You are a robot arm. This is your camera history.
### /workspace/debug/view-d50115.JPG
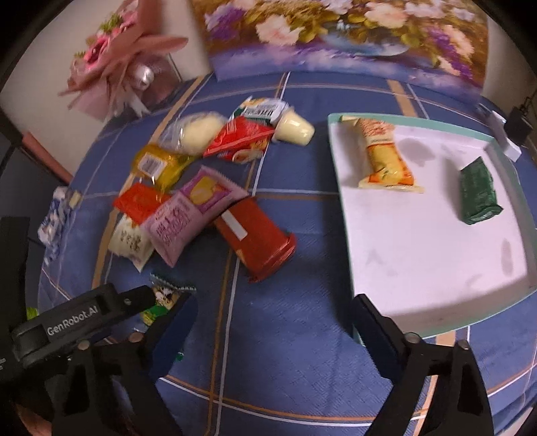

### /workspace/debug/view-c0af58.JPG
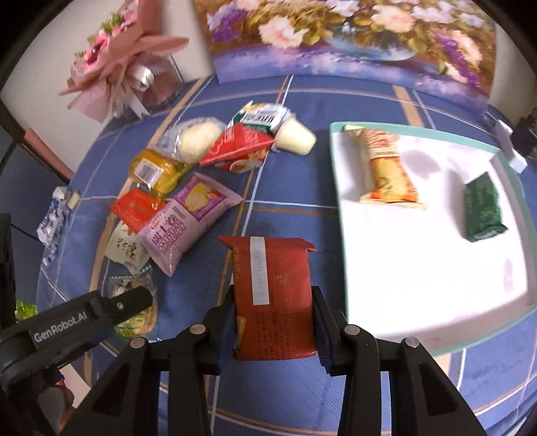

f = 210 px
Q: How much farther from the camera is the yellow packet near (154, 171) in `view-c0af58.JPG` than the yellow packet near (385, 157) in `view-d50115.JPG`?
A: 0.052 m.
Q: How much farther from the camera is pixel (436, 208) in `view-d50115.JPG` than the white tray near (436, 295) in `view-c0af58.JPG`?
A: 0.027 m.
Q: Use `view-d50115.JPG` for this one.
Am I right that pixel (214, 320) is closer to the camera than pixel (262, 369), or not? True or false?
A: False.
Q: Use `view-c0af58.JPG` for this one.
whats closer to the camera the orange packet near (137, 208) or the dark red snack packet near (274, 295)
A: The dark red snack packet.
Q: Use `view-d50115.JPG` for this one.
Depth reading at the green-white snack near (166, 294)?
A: Roughly 0.171 m.
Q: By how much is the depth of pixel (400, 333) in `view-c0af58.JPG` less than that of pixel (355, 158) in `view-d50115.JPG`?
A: 0.067 m.
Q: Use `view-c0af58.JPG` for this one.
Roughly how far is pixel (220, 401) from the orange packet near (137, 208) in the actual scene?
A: Roughly 0.238 m.
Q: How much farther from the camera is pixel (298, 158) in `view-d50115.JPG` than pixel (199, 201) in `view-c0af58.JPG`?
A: 0.035 m.
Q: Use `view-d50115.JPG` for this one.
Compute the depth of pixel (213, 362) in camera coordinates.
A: Roughly 0.158 m.
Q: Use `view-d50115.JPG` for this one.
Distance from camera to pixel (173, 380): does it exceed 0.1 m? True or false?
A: True.
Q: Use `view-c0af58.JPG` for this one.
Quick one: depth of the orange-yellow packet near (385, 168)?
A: Roughly 0.152 m.
